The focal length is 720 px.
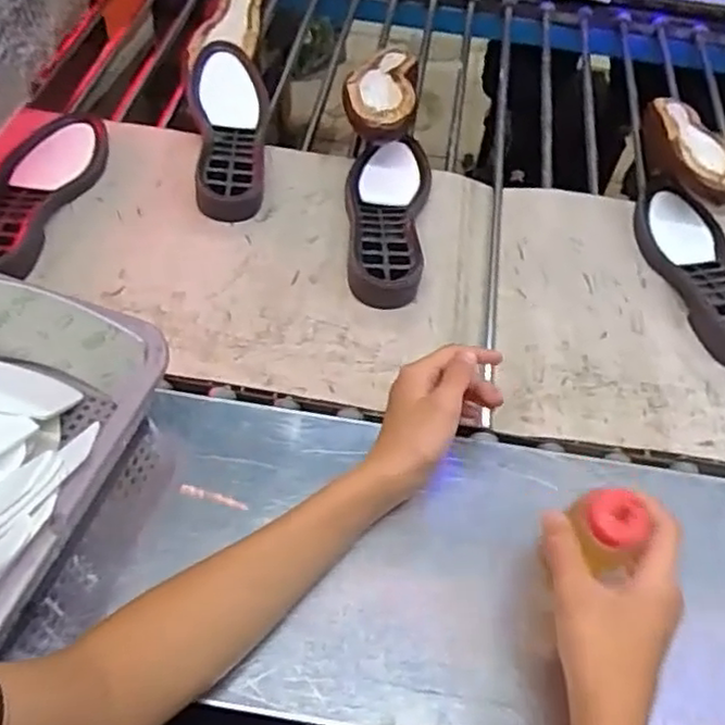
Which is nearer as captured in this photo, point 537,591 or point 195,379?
point 537,591

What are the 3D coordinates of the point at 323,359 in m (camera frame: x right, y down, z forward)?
(-0.036, -0.003, 0.667)

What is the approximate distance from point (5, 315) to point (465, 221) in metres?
0.48

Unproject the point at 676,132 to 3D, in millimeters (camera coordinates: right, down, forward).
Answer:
(348, -255, 799)

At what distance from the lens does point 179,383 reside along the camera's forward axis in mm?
618

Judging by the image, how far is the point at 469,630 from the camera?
0.51 meters

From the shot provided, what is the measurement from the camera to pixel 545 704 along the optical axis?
482 mm

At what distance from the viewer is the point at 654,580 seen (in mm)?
449

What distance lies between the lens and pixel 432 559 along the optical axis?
54.2 cm

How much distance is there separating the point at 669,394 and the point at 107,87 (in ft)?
3.08

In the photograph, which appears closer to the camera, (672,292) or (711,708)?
(711,708)

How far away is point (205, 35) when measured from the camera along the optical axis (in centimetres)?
86.8

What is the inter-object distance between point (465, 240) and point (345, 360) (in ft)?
0.71

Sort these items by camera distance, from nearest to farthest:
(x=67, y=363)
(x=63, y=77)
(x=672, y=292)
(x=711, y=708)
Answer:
(x=711, y=708) → (x=67, y=363) → (x=672, y=292) → (x=63, y=77)

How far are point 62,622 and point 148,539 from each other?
0.08 metres

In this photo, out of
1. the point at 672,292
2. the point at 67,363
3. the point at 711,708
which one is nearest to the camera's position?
the point at 711,708

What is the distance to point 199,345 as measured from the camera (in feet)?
2.18

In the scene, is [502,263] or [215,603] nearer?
[215,603]

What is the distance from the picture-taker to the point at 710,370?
0.70 metres

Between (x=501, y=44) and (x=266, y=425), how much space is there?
0.84m

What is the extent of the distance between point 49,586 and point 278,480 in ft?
0.58

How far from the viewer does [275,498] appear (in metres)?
0.56

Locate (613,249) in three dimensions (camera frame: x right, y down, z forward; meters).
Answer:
(0.273, -0.123, 0.789)
